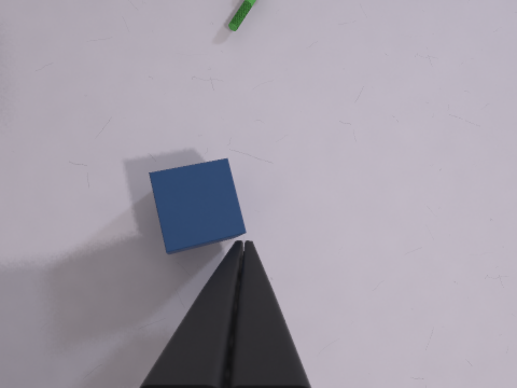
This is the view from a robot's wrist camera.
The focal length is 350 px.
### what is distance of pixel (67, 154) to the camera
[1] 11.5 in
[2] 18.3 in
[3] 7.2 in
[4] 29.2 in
3

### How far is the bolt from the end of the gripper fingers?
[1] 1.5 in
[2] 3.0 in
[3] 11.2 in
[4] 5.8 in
4

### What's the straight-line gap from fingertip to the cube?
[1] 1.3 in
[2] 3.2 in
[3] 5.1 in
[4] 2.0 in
1

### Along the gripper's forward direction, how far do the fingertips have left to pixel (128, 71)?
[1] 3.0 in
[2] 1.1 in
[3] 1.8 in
1

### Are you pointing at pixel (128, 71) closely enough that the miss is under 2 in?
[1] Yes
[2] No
2

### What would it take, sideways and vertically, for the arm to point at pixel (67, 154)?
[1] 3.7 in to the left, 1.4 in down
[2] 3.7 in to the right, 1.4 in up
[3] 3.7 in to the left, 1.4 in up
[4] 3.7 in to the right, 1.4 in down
3

